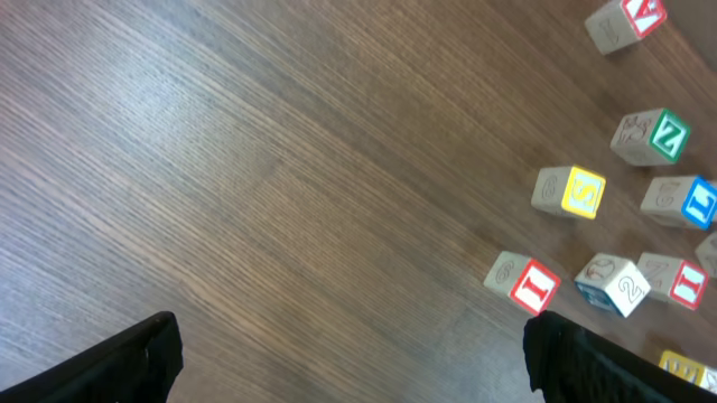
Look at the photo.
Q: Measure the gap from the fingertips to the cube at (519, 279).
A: The gap is 0.175 m.
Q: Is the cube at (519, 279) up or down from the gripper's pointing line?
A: Go down.
